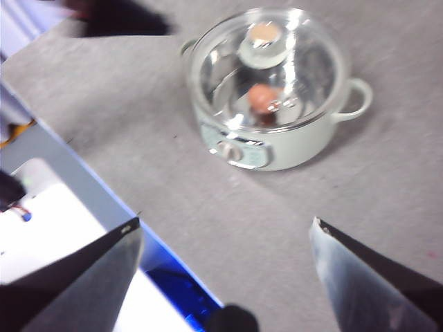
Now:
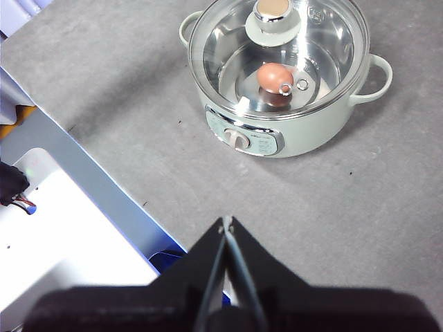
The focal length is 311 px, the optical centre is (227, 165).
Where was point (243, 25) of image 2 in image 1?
[236, 50]
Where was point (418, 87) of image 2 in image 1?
[395, 110]
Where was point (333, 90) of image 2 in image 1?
[318, 108]
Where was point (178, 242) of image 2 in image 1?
[172, 251]
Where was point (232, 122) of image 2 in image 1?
[226, 134]
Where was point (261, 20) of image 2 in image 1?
[254, 45]
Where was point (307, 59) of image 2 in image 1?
[295, 82]
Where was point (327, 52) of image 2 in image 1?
[312, 76]
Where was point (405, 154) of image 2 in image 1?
[385, 170]
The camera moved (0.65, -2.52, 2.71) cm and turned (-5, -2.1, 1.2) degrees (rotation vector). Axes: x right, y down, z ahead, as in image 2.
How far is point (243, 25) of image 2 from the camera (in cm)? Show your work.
Same point in image 1: (236, 50)
Lens distortion: small
Without the rotation = (236, 50) rotated by (5, 2.1, -1.2) degrees = (245, 18)
Shift in y = 18 - 25 = -7 px, too small to triangulate
Depth ~ 49.1 cm
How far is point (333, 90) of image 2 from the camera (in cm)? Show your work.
Same point in image 1: (318, 108)
Lens distortion: small
Without the rotation = (318, 108) rotated by (5, 2.1, -1.2) degrees = (331, 76)
Shift in y = 76 - 90 = -14 px
Pixels from centre = 76 - 165 = -89 px
Depth = (focal length * move down - pixels from centre * move ahead) / shift = (311 * (-2.52) - (-89) * 2.71) / (-14) = (-783.72 - (-241.19)) / (-14) = -542.53 / (-14) = 38.8 cm
